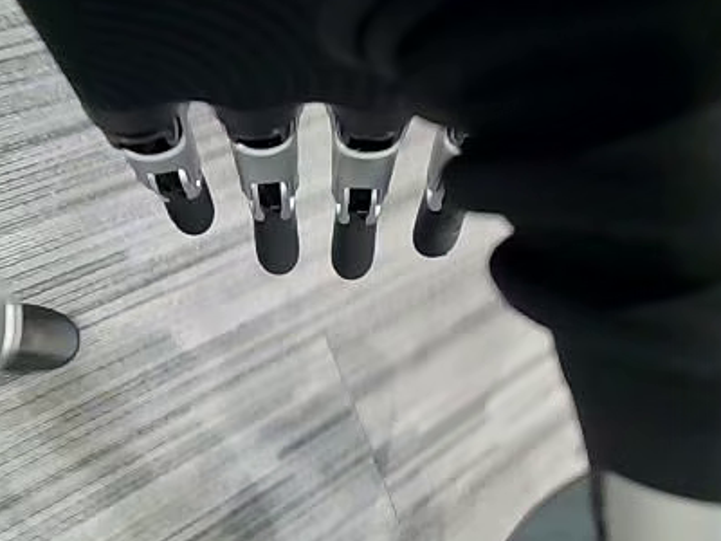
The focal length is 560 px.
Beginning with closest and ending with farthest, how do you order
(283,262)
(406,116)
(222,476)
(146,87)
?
(146,87)
(406,116)
(283,262)
(222,476)

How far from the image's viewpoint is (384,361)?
721mm

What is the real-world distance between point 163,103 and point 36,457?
0.539 metres

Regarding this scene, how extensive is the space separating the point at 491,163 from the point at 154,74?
0.053 m

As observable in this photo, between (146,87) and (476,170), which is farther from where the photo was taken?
(146,87)

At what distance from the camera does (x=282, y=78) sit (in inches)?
3.42

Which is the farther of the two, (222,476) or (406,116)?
(222,476)

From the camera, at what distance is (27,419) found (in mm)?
507

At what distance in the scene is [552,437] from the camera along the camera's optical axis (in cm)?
89.5

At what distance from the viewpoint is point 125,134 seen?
0.391 ft

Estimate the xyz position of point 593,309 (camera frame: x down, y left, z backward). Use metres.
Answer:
(0.004, -0.024, -0.061)

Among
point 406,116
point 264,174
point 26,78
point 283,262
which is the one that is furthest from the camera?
point 26,78

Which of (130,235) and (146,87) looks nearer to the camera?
(146,87)

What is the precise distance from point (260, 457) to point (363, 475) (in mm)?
150

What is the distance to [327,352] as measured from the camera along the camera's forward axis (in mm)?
676

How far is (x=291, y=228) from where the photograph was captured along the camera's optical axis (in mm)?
187

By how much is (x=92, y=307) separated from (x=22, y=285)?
0.207 feet

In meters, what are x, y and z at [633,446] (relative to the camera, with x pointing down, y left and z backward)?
(0.020, -0.031, -0.065)

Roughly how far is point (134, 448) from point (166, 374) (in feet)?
0.272

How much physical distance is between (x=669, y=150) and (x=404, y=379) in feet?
2.310

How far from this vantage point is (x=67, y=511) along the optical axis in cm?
52.2

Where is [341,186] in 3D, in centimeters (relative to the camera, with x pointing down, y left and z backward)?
(-2.3, 0.6, -16.4)

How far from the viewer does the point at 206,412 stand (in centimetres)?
59.5
